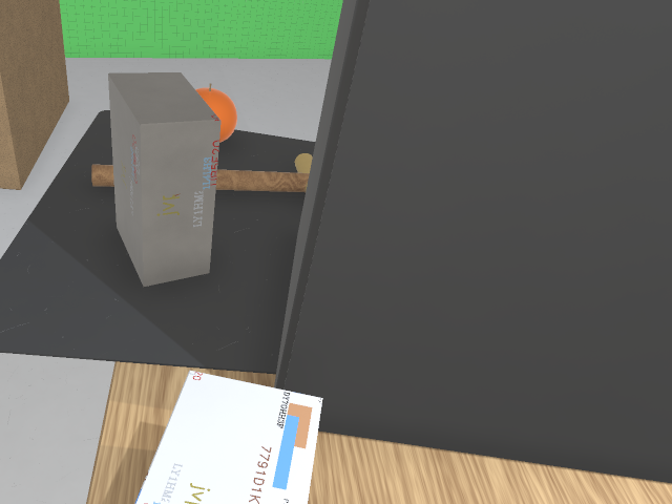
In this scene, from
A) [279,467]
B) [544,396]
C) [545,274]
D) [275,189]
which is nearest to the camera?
[279,467]

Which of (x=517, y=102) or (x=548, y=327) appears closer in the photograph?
(x=517, y=102)

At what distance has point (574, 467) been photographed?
45.1cm

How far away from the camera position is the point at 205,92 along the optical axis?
0.719 metres

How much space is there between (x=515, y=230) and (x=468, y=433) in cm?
19.4

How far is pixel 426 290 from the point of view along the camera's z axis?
0.339 m

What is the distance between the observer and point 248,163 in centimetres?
74.0

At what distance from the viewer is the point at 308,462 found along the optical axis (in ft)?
1.005

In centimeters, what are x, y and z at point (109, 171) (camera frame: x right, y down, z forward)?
(-25.7, -9.1, 61.7)

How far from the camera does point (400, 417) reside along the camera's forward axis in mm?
418

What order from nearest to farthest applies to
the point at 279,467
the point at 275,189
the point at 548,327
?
1. the point at 279,467
2. the point at 548,327
3. the point at 275,189

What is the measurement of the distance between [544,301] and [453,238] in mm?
79

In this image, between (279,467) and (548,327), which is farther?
(548,327)

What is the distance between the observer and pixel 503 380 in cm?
38.8

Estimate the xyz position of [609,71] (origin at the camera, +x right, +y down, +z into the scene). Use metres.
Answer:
(0.128, -0.084, 0.254)

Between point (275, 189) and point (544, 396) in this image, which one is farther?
point (275, 189)

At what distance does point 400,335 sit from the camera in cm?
36.4

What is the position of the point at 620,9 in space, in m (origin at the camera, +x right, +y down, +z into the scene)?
(0.124, -0.106, 0.237)

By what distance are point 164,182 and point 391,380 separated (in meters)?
0.248

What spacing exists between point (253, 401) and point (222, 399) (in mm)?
19

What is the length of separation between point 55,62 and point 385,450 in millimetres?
2431

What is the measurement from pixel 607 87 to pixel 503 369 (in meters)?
0.202

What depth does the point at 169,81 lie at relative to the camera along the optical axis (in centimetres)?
48.9
